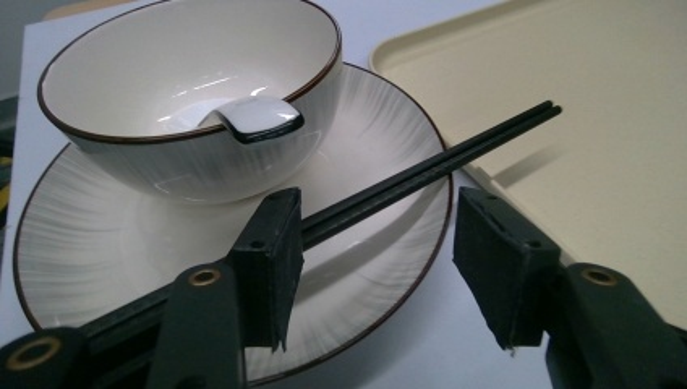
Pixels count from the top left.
Find the depth of the white spoon located at <260, 117>. Measure in mm. -> 87
Could you check if the surface at <436, 286> is closer to the camera than 300 mm? Yes or no? -> yes
Find the depth of the surface at <425, 214>. Measure in mm. -> 149
Which has the larger depth value, the surface at <208, 81> or the chopsticks located at <452, 149>? -> surface at <208, 81>
